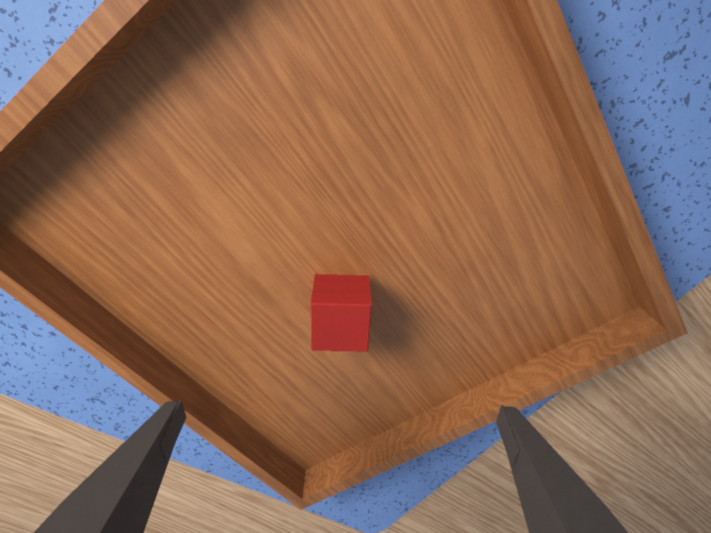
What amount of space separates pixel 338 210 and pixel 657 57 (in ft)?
0.447

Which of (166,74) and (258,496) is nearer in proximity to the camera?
(166,74)

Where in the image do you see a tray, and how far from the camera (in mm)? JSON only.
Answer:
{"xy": [328, 167], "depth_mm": 168}

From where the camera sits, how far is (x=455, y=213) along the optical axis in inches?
7.05

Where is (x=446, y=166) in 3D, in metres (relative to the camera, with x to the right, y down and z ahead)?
(0.038, -0.042, 0.169)

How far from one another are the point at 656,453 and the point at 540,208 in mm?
212

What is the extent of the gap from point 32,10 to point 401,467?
0.967 ft

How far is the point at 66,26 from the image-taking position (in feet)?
0.477

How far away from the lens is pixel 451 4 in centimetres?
14.2

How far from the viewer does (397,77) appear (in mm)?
152

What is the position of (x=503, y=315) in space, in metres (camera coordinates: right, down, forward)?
(0.075, 0.025, 0.206)

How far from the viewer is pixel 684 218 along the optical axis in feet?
0.608

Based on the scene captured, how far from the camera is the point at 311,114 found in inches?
6.23

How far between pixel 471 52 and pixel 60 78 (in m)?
0.142

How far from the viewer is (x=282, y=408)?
23.5cm

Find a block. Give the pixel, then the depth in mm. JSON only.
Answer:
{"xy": [341, 313], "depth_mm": 172}

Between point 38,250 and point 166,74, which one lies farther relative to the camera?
point 38,250

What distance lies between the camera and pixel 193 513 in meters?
0.293

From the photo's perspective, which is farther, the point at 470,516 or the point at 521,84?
the point at 470,516
